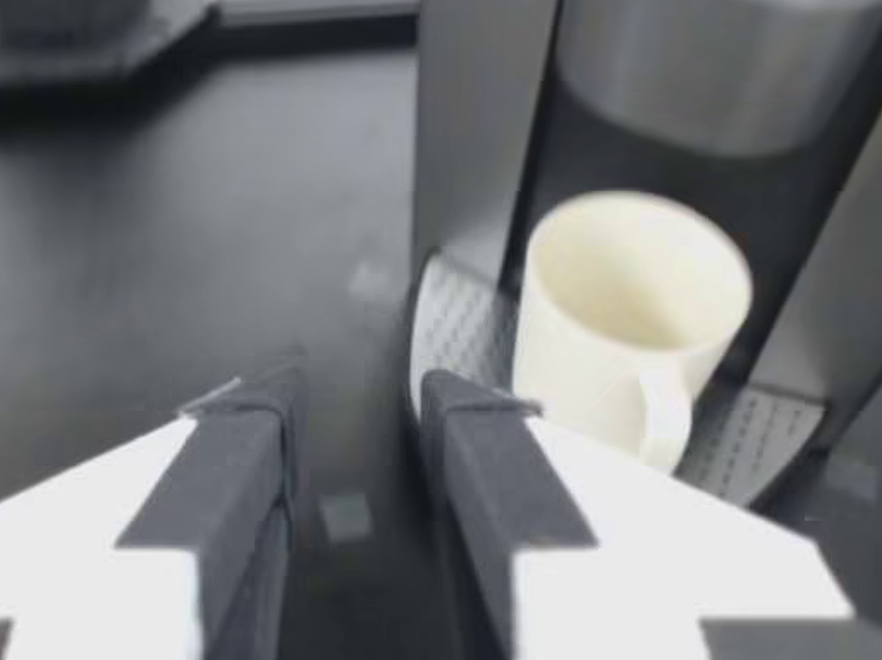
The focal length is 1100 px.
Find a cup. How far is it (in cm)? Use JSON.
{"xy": [637, 284], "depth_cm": 43.8}
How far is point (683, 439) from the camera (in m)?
0.371
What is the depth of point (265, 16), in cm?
65.5
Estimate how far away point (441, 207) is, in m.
0.493
